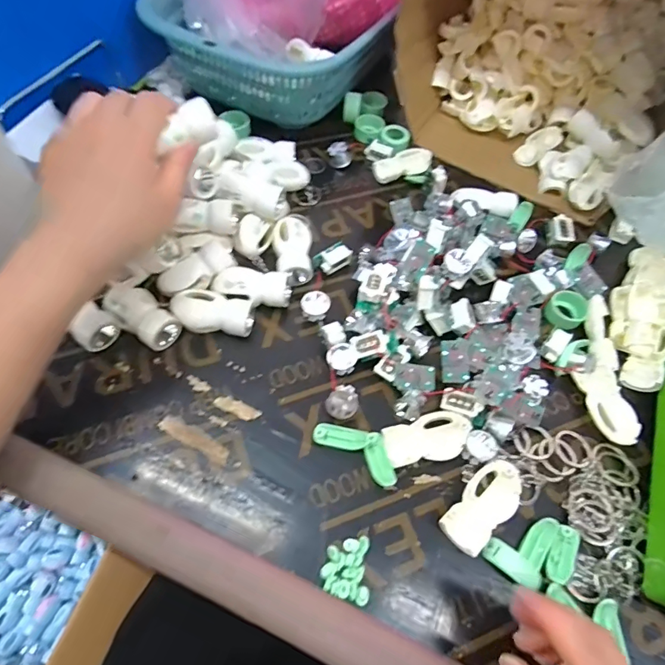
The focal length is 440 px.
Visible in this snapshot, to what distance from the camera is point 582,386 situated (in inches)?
14.22

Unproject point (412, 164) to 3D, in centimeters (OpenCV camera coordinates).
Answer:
(8.8, -18.6, 48.3)

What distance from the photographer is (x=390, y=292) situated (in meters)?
0.372

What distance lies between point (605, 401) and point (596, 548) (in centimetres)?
11.3

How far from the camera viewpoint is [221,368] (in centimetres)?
36.2

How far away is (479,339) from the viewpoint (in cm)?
37.7

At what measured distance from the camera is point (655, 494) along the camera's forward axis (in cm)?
32.2

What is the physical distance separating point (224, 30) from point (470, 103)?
28.7cm

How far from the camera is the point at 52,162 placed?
0.906ft

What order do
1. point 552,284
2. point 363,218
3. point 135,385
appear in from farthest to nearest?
1. point 363,218
2. point 552,284
3. point 135,385

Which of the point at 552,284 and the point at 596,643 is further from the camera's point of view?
the point at 552,284

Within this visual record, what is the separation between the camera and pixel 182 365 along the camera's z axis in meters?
0.361

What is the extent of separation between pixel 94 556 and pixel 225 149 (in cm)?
80.0

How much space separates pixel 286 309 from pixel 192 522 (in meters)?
0.186

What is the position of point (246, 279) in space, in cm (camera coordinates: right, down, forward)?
(-7.4, -4.6, 37.6)

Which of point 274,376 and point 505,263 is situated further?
point 505,263

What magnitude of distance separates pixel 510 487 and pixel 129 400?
296 mm

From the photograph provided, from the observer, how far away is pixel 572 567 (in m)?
0.293

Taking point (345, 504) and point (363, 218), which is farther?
point (363, 218)

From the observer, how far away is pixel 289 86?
0.451 meters

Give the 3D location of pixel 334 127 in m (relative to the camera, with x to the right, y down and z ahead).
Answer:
(0.002, -0.242, 0.519)

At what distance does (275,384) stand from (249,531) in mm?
111

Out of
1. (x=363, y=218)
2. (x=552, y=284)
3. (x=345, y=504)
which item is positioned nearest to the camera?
(x=345, y=504)
